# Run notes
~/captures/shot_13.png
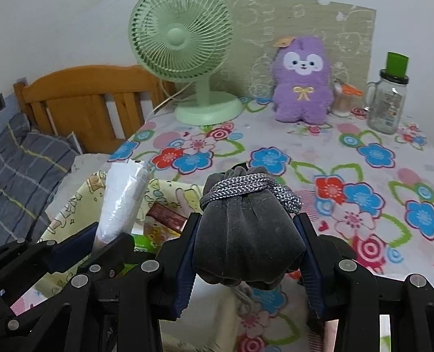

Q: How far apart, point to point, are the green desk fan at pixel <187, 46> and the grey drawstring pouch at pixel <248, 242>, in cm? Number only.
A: 40.8
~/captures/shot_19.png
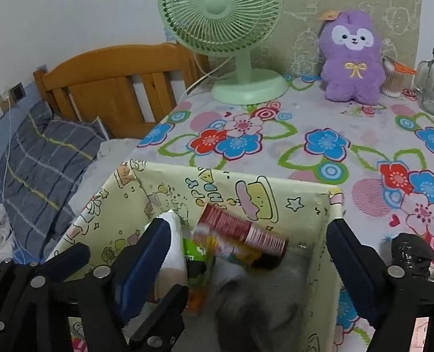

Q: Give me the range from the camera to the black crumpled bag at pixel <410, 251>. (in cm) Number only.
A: 15.6
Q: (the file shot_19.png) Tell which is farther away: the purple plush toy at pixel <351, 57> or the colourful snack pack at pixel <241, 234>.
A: purple plush toy
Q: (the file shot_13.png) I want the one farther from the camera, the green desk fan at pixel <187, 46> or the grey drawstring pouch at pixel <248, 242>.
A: green desk fan
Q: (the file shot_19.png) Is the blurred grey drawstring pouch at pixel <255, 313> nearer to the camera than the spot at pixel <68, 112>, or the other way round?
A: blurred grey drawstring pouch at pixel <255, 313>
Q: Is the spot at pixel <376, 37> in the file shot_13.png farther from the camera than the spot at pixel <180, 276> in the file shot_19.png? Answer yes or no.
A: yes
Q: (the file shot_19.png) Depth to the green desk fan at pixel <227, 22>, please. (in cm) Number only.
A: 33.5
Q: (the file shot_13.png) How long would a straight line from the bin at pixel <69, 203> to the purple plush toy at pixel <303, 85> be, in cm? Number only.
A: 48.4
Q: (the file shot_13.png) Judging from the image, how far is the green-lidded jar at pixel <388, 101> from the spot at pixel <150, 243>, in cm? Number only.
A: 52.8
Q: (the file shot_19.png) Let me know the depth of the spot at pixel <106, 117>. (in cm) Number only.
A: 90.0
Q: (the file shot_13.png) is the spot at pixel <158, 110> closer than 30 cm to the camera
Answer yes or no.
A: no
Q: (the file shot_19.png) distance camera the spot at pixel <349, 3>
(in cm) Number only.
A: 38.6
